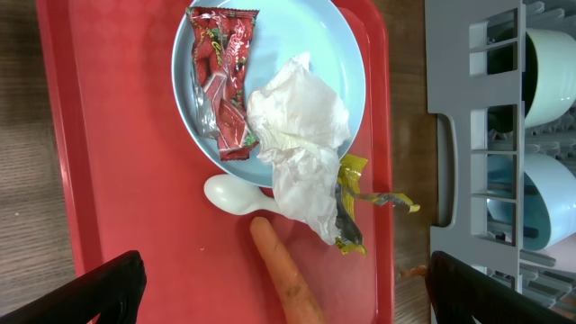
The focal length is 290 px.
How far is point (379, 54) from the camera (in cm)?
31.6
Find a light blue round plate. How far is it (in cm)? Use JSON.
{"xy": [301, 25], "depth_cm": 27.6}
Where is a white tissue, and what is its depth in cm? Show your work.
Pixel: (297, 109)
Edge pixels: (278, 73), (336, 216)
Size in the image = sqrt((336 - 278)**2 + (216 - 73)**2) = 154 px
True size ~ 13.0 cm
Depth = focal length * true size / size in the image = 290 * 13.0 / 154 = 24.5 cm
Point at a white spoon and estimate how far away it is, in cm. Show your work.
Pixel: (235, 196)
Edge pixels: (205, 182), (264, 209)
Size in the image = sqrt((264 - 205)**2 + (209 - 182)**2) = 65 px
True size ~ 5.8 cm
Depth = focal length * true size / size in the image = 290 * 5.8 / 65 = 25.9 cm
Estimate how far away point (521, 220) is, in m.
0.303
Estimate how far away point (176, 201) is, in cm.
23.7
